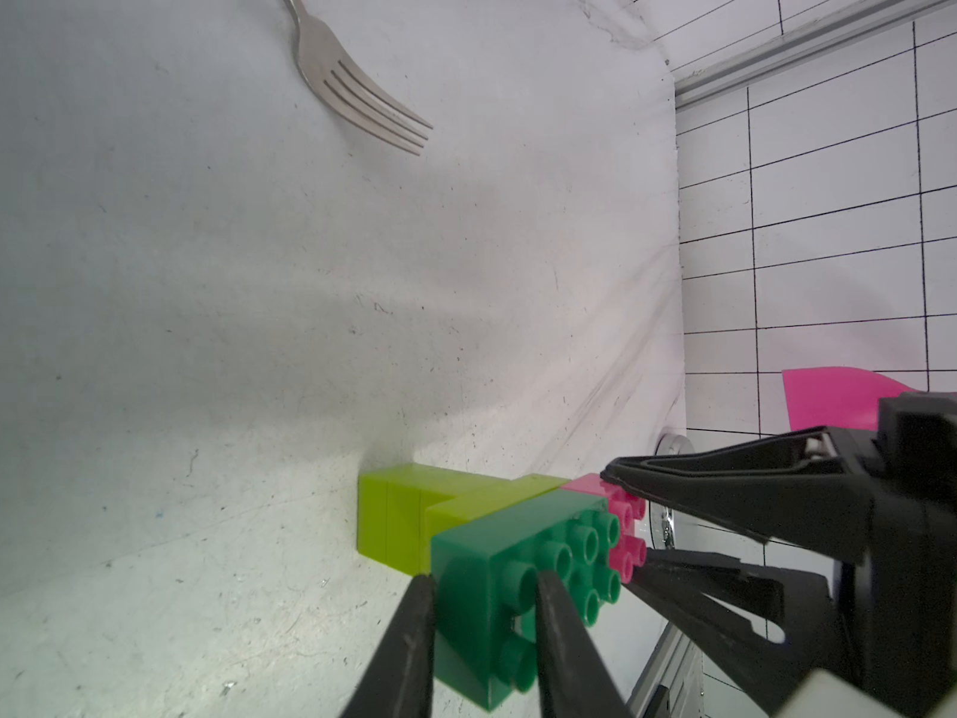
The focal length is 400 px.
Could you estimate how far the silver fork located at (335, 78) is from the fingertips of the gripper?
~181 mm
Could you estimate how far the dark green lego brick located at (559, 532) is from the fingertips of the gripper?
~27 mm
